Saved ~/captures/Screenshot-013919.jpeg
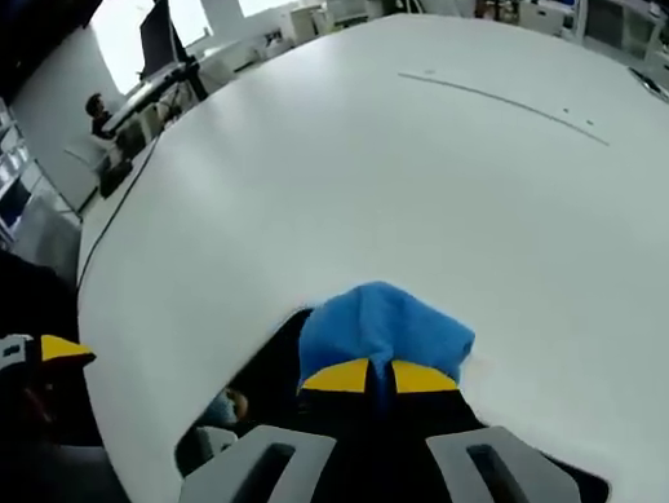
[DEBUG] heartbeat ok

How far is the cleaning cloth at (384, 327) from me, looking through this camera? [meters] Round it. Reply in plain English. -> From the viewpoint of this photo, the cleaning cloth at (384, 327) is 0.12 m away.
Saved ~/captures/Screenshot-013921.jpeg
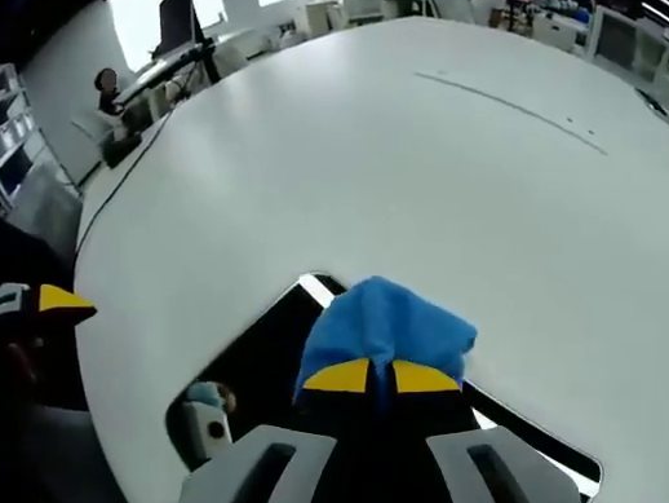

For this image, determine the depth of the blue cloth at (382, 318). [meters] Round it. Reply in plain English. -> By my estimate, the blue cloth at (382, 318) is 0.12 m from the camera.
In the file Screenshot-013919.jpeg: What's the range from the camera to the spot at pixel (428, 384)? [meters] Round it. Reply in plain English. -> Measured from the camera, the spot at pixel (428, 384) is 0.08 m away.
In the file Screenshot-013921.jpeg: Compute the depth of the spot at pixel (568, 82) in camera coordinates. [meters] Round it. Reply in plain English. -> Relative to the camera, the spot at pixel (568, 82) sits at a depth of 0.29 m.
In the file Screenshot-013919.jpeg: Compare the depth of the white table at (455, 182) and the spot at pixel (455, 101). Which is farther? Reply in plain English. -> For the white table at (455, 182) versus the spot at pixel (455, 101), the deeper object is the spot at pixel (455, 101).
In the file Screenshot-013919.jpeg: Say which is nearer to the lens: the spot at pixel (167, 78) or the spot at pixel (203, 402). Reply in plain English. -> Comparing the spot at pixel (167, 78) with the spot at pixel (203, 402), the nearer to the camera is the spot at pixel (203, 402).
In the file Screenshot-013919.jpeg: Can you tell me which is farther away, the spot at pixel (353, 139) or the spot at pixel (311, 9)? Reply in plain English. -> Seen from the camera, of the spot at pixel (353, 139) and the spot at pixel (311, 9) the further one is the spot at pixel (311, 9).
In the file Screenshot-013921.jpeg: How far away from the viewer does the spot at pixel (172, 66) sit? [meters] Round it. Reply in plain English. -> From where the picture was taken, the spot at pixel (172, 66) is about 0.51 m away.
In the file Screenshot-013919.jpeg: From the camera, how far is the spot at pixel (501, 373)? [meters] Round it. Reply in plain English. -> Along the camera's viewing axis, the spot at pixel (501, 373) is 0.11 m out.
